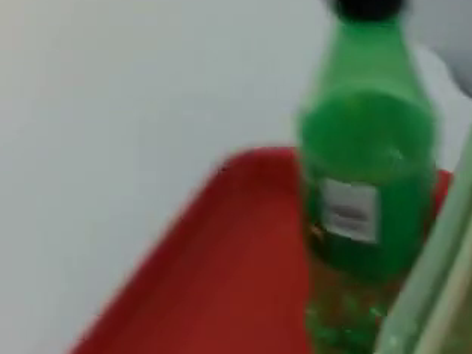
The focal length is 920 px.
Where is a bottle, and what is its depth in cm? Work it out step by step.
Position in the image: (366, 152)
Edge pixels: (300, 159), (433, 159)
Size in the image = 433 - 300 = 133 px
Actual size ≈ 5.8 cm
Depth = focal length × actual size / size in the image = 920 × 5.8 / 133 = 40.1 cm
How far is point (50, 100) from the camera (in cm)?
69.3
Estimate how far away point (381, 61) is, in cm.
37.0
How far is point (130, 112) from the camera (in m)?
0.677
